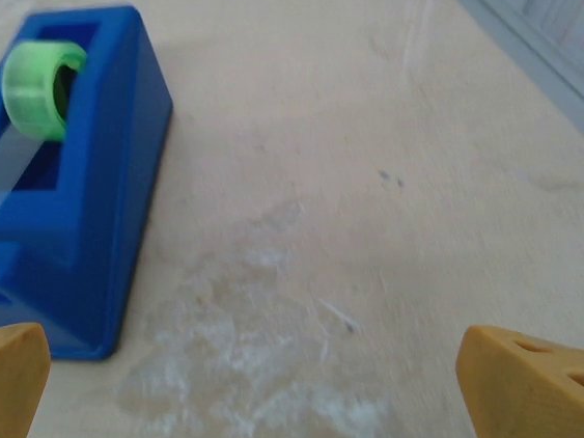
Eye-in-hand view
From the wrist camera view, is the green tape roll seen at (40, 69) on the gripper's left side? Yes.
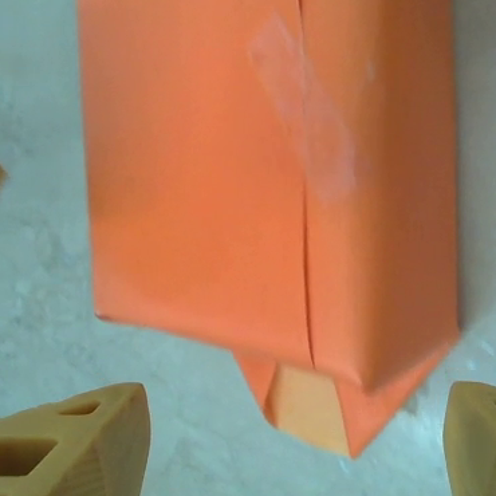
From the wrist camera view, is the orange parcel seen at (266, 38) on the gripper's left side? Yes.
